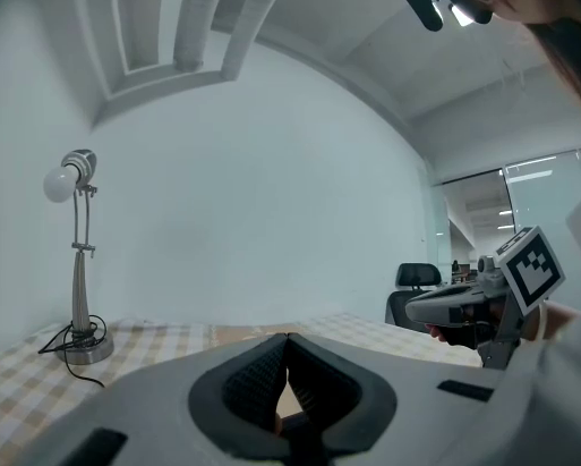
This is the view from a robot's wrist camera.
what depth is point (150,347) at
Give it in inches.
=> 11.7 inches
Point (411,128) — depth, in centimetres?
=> 224.7 centimetres
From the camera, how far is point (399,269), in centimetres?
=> 112.6 centimetres
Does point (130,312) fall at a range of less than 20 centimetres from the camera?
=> No
